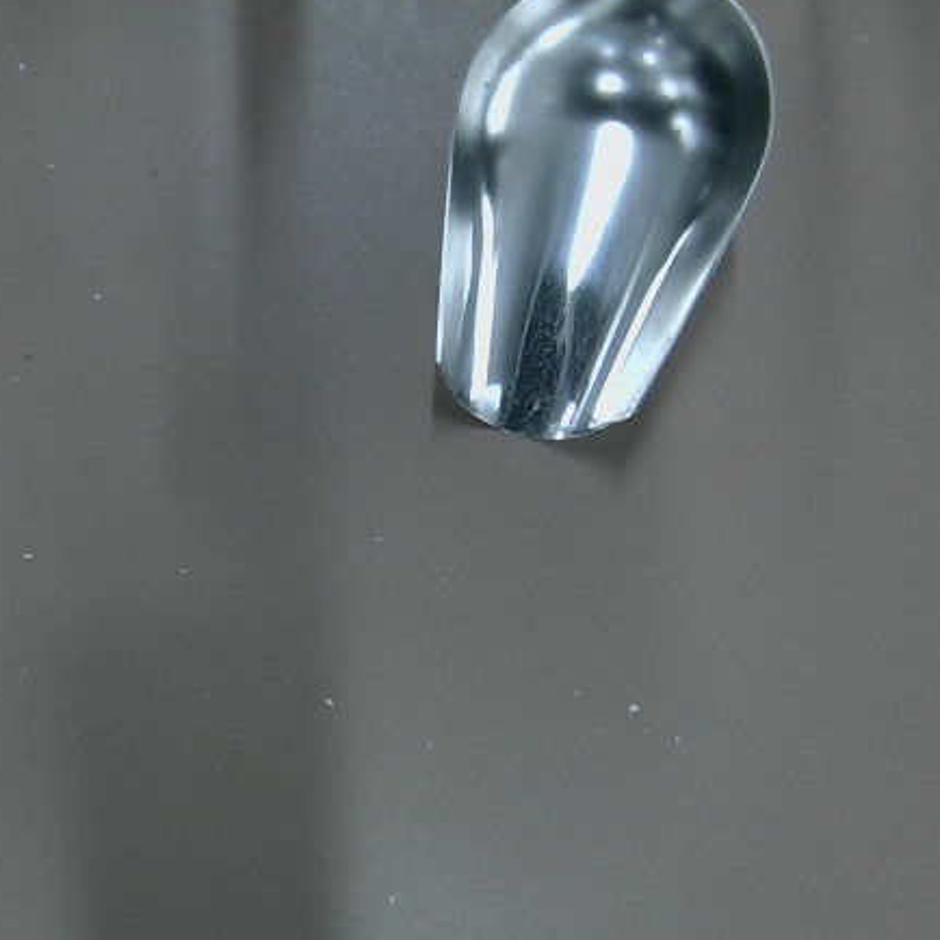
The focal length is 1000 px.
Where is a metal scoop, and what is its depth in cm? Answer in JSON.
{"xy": [618, 111], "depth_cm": 32.3}
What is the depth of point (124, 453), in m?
0.36
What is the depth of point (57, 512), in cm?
35.8
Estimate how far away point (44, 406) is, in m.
0.36
